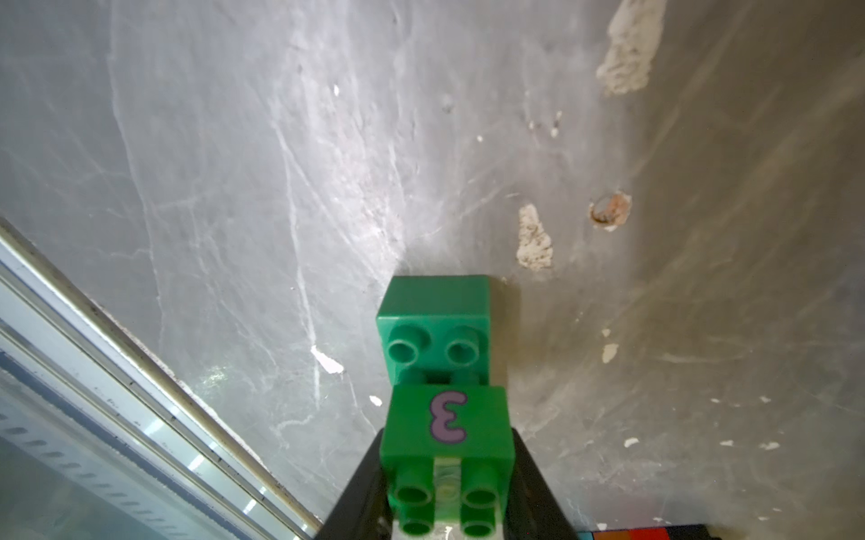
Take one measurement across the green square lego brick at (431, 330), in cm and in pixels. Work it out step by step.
True size ≈ 3.1 cm
Edges: (378, 330), (490, 330)
Size in the image = 490 - 378 = 112 px
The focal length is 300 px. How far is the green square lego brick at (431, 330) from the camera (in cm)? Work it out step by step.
Depth = focal length * true size / size in the image = 300 * 3.1 / 112 = 8.3 cm
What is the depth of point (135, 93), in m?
0.079
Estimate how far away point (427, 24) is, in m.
0.067
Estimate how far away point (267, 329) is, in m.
0.118
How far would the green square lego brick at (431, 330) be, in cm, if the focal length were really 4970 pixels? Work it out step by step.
Depth = focal length * true size / size in the image = 4970 * 3.1 / 112 = 137.6 cm
